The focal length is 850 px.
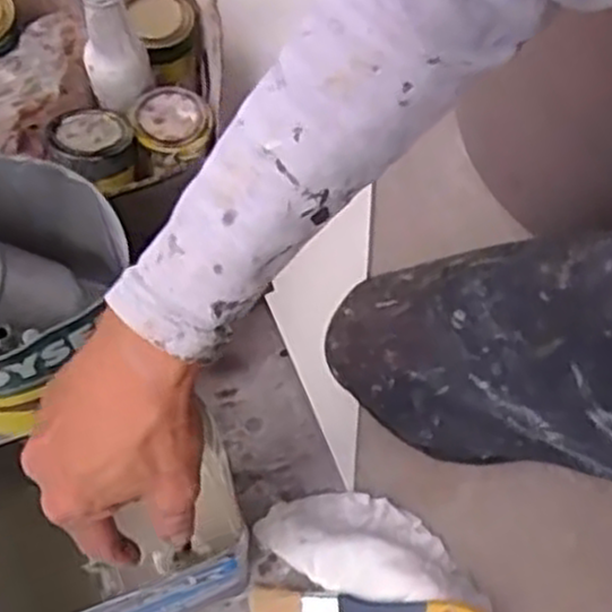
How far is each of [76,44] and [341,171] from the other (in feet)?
1.552

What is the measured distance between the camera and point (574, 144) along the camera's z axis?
0.736m

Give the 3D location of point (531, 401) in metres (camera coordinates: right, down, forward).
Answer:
(0.148, 0.063, 0.558)

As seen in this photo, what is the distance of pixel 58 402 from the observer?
396mm

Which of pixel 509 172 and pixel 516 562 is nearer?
pixel 516 562

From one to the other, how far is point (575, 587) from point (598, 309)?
26.2 centimetres

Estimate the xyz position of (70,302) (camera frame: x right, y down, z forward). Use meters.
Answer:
(-0.183, -0.003, 0.658)

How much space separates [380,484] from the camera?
704mm

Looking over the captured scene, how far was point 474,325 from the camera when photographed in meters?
0.574

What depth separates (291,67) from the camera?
0.351 m

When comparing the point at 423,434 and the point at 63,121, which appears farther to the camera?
the point at 63,121

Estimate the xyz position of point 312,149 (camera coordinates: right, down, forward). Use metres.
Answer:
(0.003, -0.065, 0.352)

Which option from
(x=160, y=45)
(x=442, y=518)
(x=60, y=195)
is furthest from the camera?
(x=160, y=45)

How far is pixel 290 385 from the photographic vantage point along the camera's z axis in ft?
2.412

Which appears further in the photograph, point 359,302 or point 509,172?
point 509,172

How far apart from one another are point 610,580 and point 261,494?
0.287 metres

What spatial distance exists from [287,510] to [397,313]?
0.182 m

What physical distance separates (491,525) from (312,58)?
1.519ft

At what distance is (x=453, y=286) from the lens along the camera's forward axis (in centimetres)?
59.8

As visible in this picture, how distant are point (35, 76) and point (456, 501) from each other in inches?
19.97

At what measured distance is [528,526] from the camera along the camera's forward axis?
68.1cm

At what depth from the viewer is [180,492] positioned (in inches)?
15.65

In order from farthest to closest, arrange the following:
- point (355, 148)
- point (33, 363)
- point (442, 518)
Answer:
point (442, 518)
point (33, 363)
point (355, 148)
